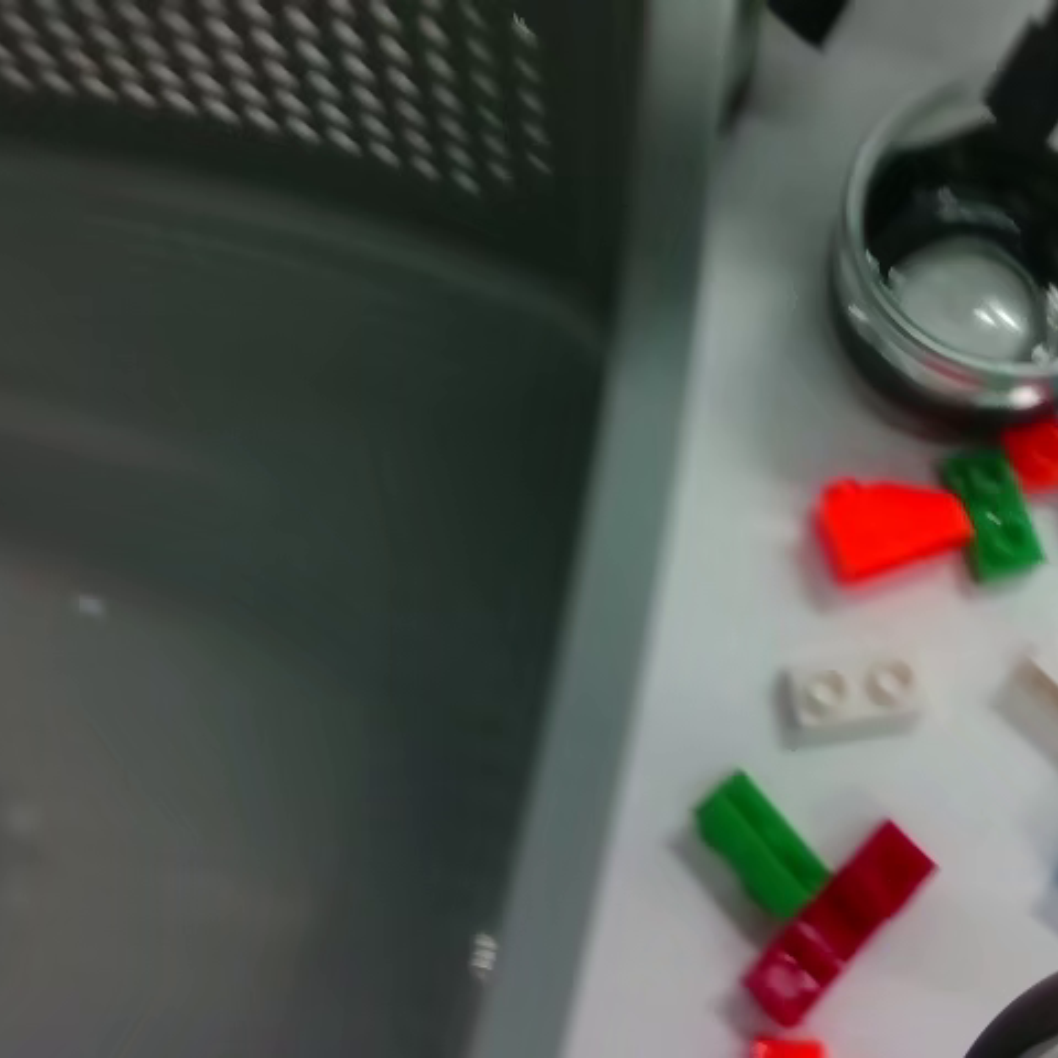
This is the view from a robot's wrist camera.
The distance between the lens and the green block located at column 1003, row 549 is 32.5 centimeters.
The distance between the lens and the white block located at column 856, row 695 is 31.6 centimeters.
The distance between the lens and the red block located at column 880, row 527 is 32.3 centimeters.
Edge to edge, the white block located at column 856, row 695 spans 2.0 centimeters.
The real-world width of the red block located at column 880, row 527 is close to 2.0 centimeters.
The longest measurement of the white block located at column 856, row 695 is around 3.2 centimeters.
